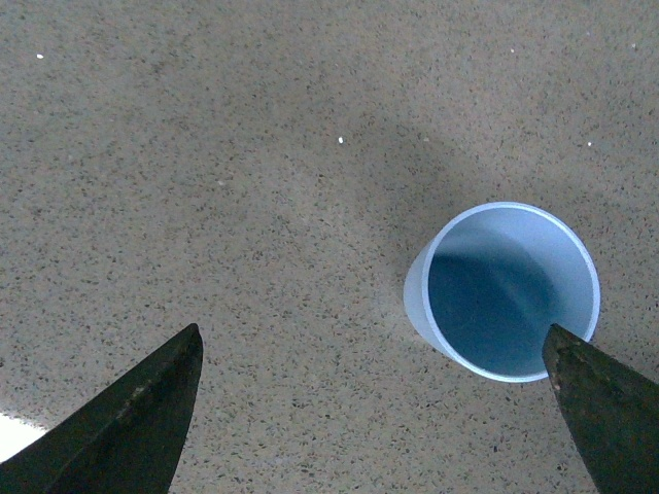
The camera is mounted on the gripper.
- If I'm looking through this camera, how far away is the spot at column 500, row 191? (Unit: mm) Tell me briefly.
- That's 289 mm.
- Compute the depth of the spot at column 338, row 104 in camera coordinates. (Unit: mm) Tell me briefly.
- Approximately 298 mm.
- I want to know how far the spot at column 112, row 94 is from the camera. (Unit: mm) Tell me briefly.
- Roughly 295 mm.
